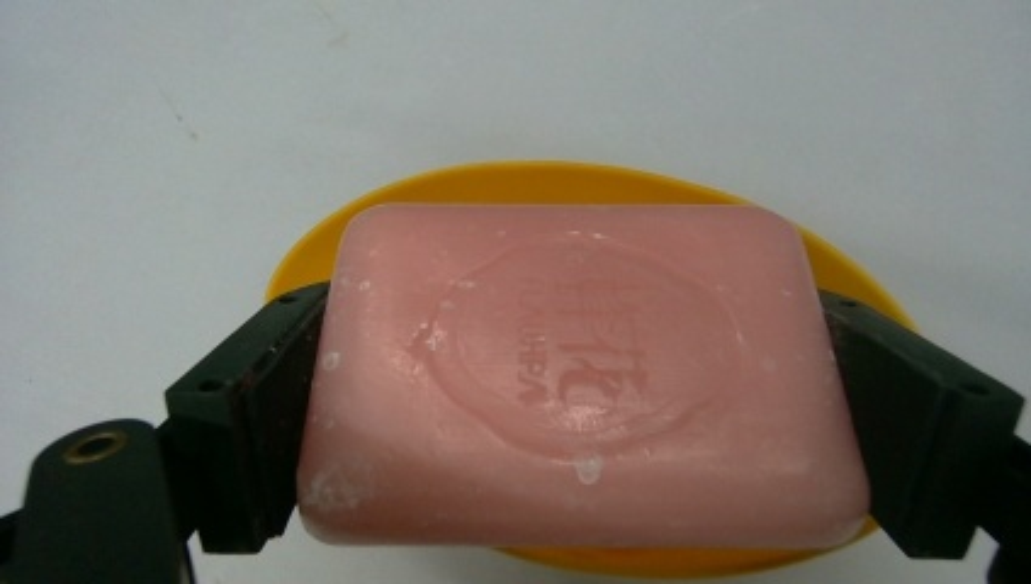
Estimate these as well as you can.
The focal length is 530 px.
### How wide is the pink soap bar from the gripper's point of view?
Approx. 4.9 centimeters

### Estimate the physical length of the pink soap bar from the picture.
Approx. 7.5 centimeters

